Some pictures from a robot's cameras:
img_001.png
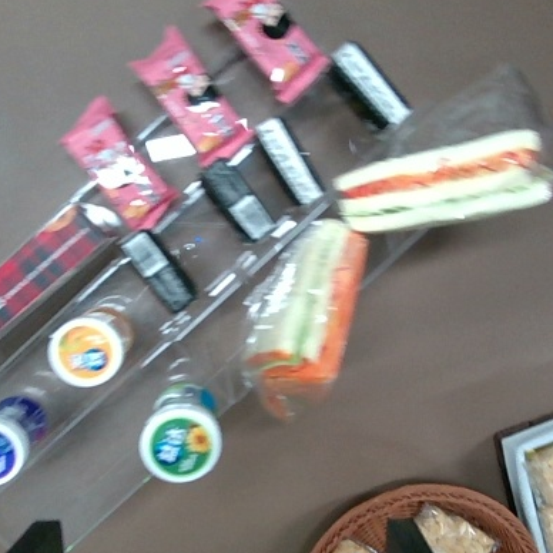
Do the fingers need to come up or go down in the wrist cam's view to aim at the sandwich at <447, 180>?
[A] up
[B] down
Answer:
A
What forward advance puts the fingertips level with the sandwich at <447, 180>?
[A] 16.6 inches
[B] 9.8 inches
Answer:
B
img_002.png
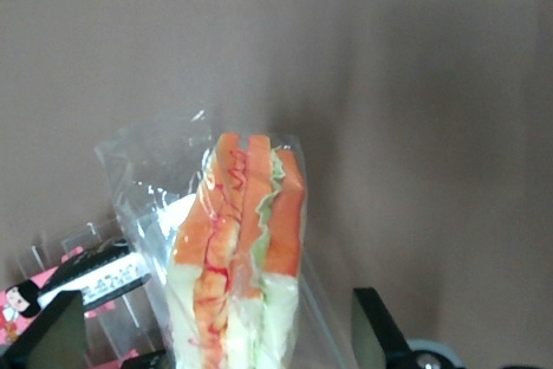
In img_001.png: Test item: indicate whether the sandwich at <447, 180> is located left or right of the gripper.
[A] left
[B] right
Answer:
B
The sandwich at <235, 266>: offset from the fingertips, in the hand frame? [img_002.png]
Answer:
Right by 0.2 inches, up by 0.2 inches and forward by 0.5 inches.
